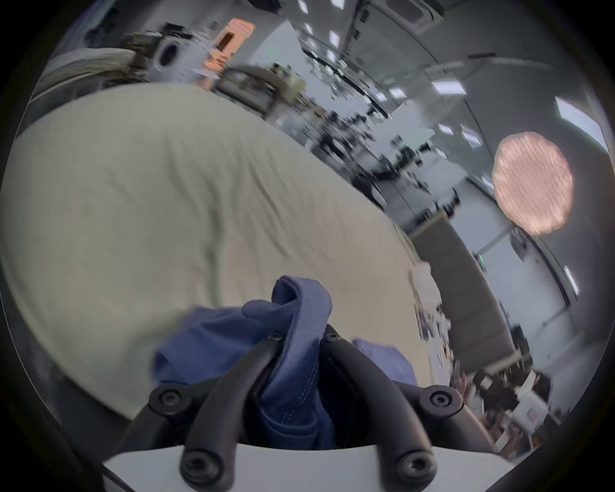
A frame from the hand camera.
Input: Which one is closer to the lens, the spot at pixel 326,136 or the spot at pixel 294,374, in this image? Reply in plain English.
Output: It's the spot at pixel 294,374.
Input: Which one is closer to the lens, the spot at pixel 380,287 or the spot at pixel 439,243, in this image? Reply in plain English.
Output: It's the spot at pixel 380,287.
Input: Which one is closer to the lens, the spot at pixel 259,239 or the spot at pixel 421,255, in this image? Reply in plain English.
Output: It's the spot at pixel 259,239.
